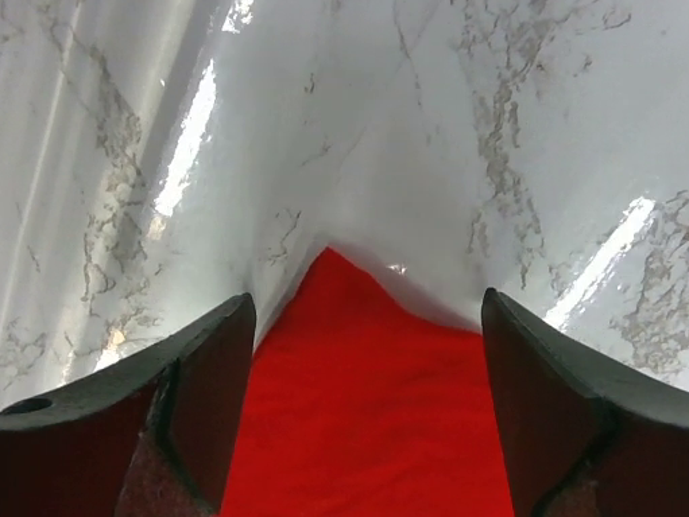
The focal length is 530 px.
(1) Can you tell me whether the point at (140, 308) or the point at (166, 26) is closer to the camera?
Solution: The closer one is the point at (166, 26).
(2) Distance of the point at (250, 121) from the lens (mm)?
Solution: Estimated at 129 mm.
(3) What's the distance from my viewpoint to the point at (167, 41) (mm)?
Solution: It's roughly 120 mm from the lens.
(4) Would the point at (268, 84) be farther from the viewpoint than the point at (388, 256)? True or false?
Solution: false
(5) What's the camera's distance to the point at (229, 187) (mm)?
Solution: Roughly 138 mm from the viewpoint.
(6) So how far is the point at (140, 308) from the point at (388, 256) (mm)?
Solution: ~74 mm
